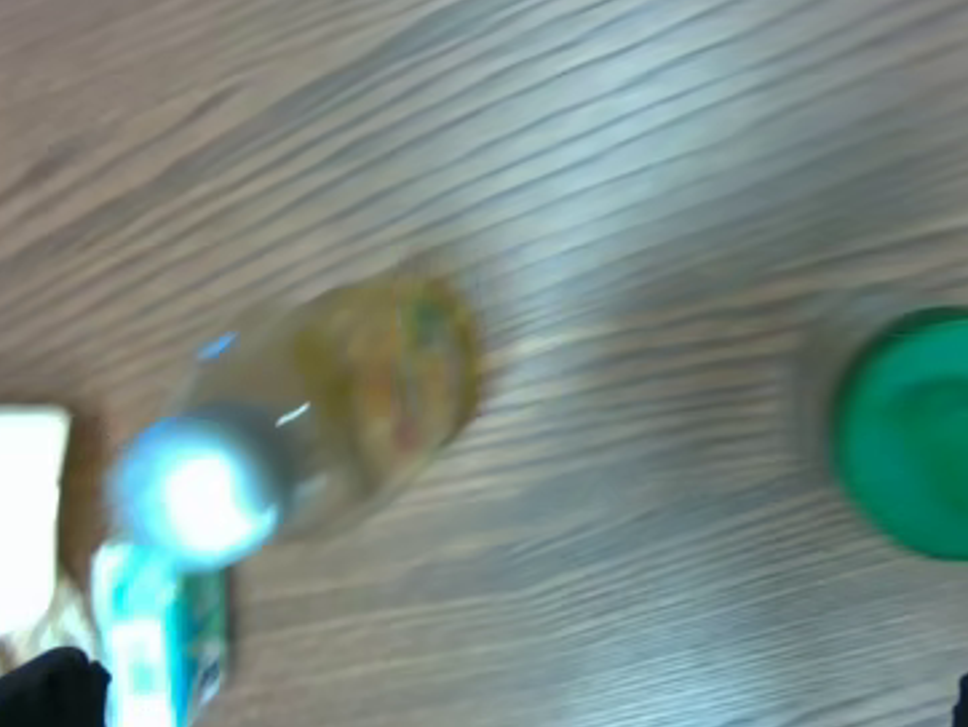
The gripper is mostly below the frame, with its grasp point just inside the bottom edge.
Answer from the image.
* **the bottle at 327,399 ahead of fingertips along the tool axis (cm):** 10.6
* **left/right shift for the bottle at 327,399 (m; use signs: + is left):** +0.052
